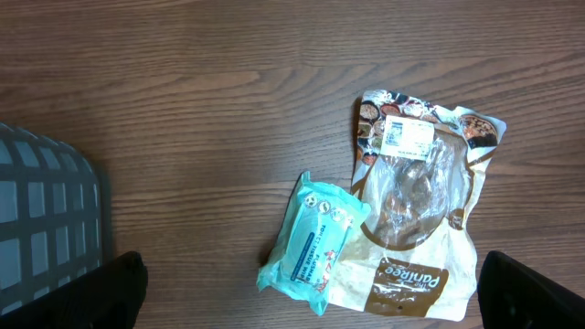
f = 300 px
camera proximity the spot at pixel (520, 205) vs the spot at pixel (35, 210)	the spot at pixel (35, 210)
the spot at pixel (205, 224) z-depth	31 cm
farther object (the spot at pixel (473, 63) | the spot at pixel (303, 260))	the spot at pixel (473, 63)
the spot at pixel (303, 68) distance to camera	33 cm
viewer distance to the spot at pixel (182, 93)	32 cm
